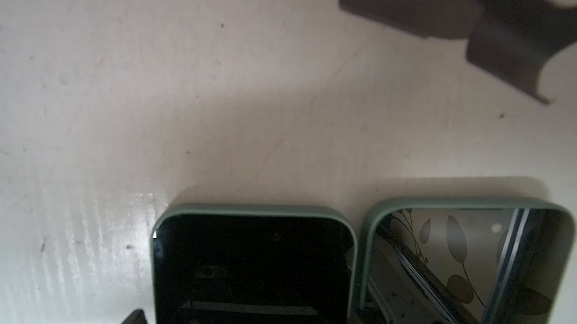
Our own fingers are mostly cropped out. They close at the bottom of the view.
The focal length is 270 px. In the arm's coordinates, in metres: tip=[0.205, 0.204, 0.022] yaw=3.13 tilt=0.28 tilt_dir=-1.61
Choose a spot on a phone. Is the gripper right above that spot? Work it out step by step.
Phone: pixel (250, 270)
Spot straight below the gripper: (245, 315)
Gap right in the image ≈ 0.001 m
Gap up in the image ≈ 0.017 m
Image right, in the arm's axes = (cos(yaw), sin(yaw)) = (cos(3.13), sin(3.13)) = (-1.000, 0.012)
Image up, in the arm's axes = (-sin(yaw), cos(yaw)) = (-0.012, -1.000)
Move = gap right × image right + gap up × image up = 0.001 × (-1.000, 0.012) + 0.017 × (-0.012, -1.000) = (-0.001, -0.017) m
New position = tip + move = (0.205, 0.204) + (-0.001, -0.017) = (0.204, 0.187) m
Length of the move = √((-0.001)² + (-0.017)²) = 0.017 m
Lined up (within 0.02 m)? 0.017 < 0.02, so yes
